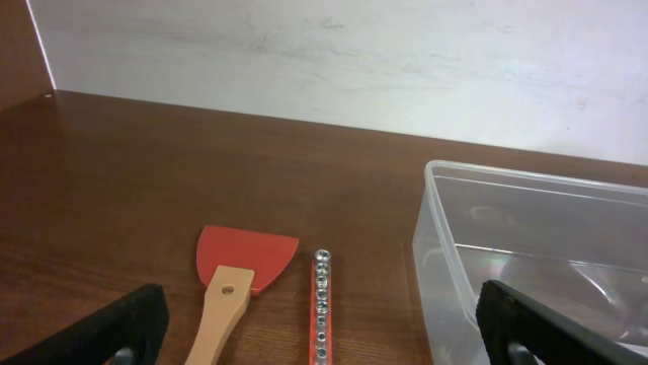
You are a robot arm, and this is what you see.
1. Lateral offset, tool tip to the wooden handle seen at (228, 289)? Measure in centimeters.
left by 8.0 centimeters
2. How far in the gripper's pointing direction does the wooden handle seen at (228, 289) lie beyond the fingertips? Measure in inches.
5.4 inches
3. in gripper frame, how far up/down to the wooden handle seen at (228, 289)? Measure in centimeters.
down by 12.9 centimeters
